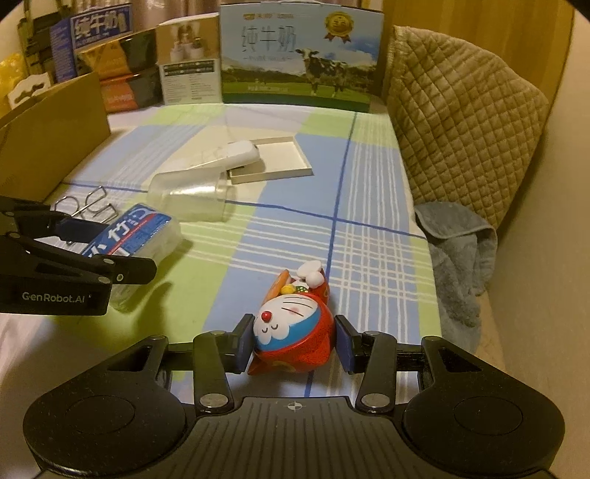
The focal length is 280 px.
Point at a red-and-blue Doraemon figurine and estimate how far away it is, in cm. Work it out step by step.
Location: (294, 323)
Opposite edges: (255, 318), (332, 315)
Size in the image = √((332 - 255)² + (318 - 315)²) = 77 px
Physical size ≈ 3.5 cm
Depth = focal length · physical size / size in the image = 280 · 3.5 / 77 = 12.7 cm
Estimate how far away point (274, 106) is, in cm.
44.5
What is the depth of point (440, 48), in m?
0.382
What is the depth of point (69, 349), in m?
0.147
